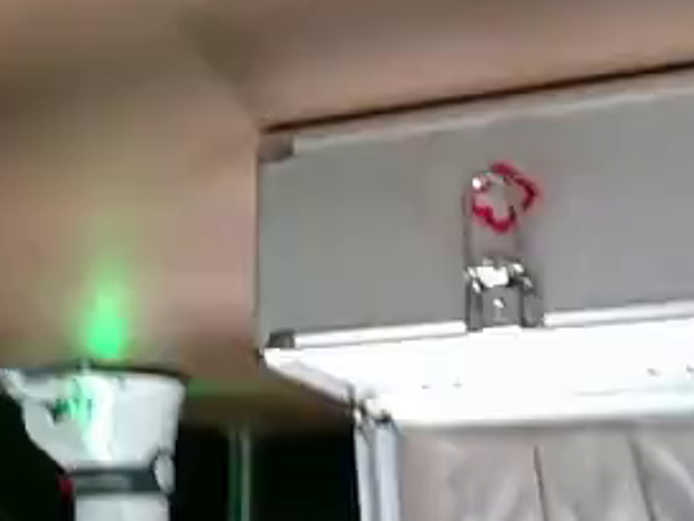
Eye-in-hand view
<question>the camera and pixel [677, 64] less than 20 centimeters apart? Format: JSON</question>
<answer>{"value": false}</answer>
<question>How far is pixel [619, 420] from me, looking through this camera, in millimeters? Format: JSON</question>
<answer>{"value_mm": 590}</answer>
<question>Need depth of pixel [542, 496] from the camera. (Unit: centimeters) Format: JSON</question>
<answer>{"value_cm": 60.1}</answer>
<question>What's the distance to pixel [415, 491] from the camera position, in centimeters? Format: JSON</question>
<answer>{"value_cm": 62.7}</answer>
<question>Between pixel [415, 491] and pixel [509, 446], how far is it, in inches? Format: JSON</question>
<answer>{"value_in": 2.7}</answer>
